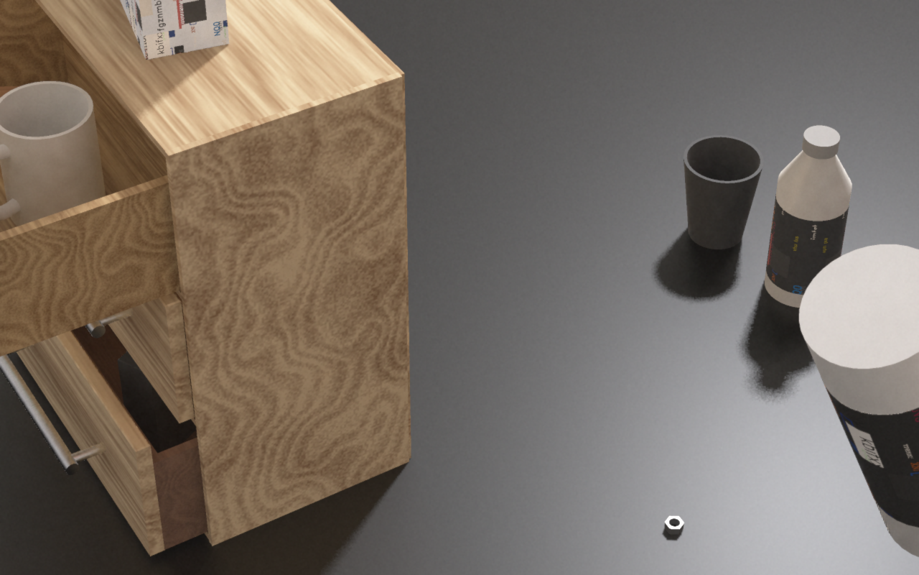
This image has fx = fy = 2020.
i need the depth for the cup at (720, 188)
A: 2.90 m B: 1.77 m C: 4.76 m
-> B
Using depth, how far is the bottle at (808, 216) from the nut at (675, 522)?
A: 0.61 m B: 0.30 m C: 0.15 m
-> B
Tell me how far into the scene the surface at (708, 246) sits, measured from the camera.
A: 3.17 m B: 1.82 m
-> B
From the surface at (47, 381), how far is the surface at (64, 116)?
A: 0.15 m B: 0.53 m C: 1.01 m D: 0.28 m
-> D
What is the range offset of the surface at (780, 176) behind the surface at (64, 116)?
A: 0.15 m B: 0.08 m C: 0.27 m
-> C
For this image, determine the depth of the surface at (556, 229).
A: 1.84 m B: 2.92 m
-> A
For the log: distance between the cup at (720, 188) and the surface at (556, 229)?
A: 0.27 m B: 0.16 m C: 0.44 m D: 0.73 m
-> B
